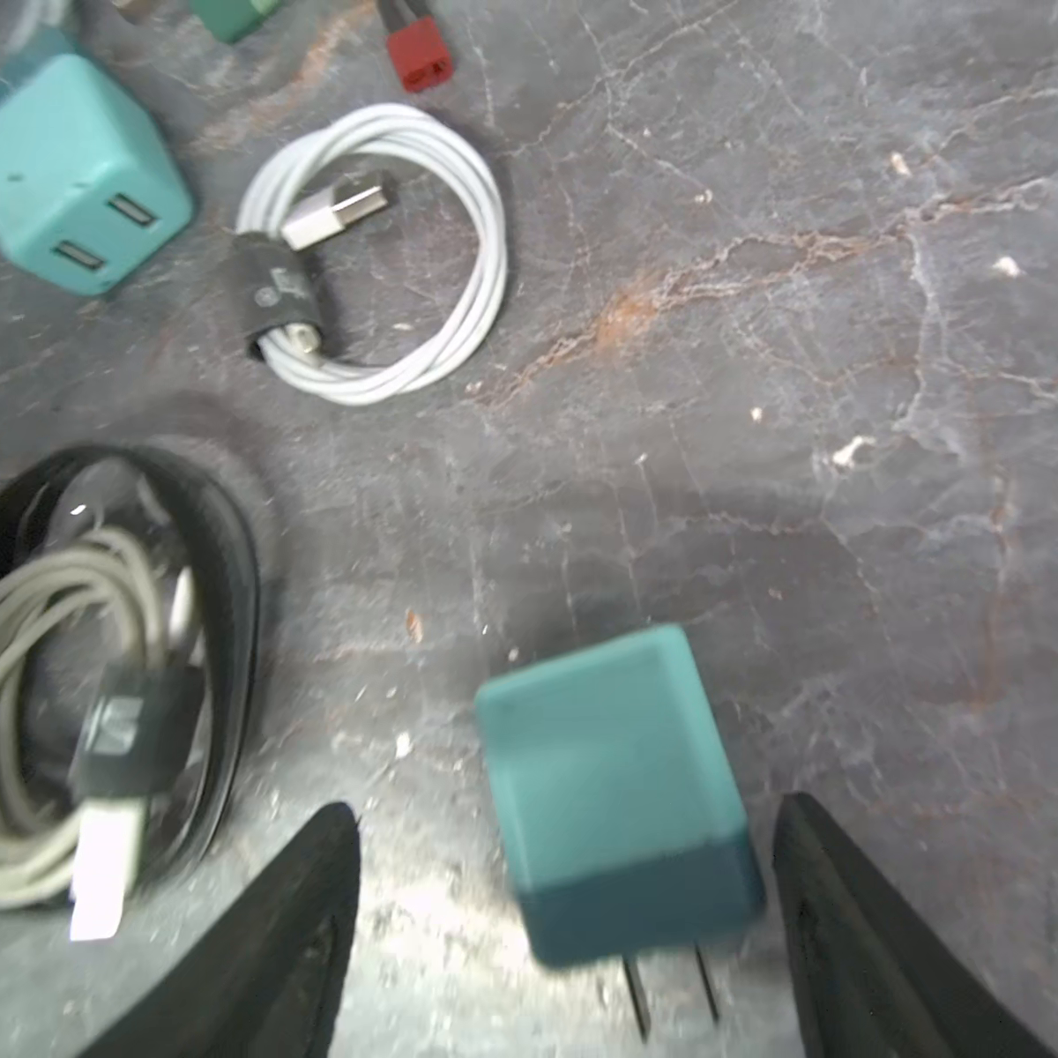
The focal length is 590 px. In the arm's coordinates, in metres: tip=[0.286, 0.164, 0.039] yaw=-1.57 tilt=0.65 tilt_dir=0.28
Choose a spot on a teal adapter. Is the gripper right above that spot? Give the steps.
Teal adapter: at (614, 788)
Going straight down, the gripper lands at: (566, 840)
Error right in the picture: about 0.008 m
Error up in the picture: about 0.008 m
Picture right, in the arm's axes = (cos(yaw), sin(yaw)) = (cos(-1.57), sin(-1.57)) = (0.001, -1.000)
Picture up, in the arm's axes = (-sin(yaw), cos(yaw)) = (1.000, 0.001)
Move = error right * picture right + error up * picture up = 0.008 * (0.001, -1.000) + 0.008 * (1.000, 0.001) = (0.008, -0.008) m
New position = tip + move = (0.286, 0.164) + (0.008, -0.008) = (0.294, 0.156) m
Length of the move = sqrt(0.008^2 + (-0.008)^2) = 0.011 m
Lined up (within 0.02 m)? 0.011 < 0.02, so yes
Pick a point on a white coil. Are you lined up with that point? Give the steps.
White coil: at (484, 276)
Going straight down, the gripper lands at: (566, 840)
Error right in the picture: about -0.023 m
Error up in the picture: about 0.106 m
Picture right, in the arm's axes = (cos(yaw), sin(yaw)) = (cos(-1.57), sin(-1.57)) = (0.001, -1.000)
Picture up, in the arm's axes = (-sin(yaw), cos(yaw)) = (1.000, 0.001)
Move = error right * picture right + error up * picture up = -0.023 * (0.001, -1.000) + 0.106 * (1.000, 0.001) = (0.106, 0.023) m
New position = tip + move = (0.286, 0.164) + (0.106, 0.023) = (0.392, 0.187) m
Length of the move = sqrt(0.106^2 + 0.023^2) = 0.108 m
Lined up (within 0.02 m)? 0.108 >= 0.02, so no
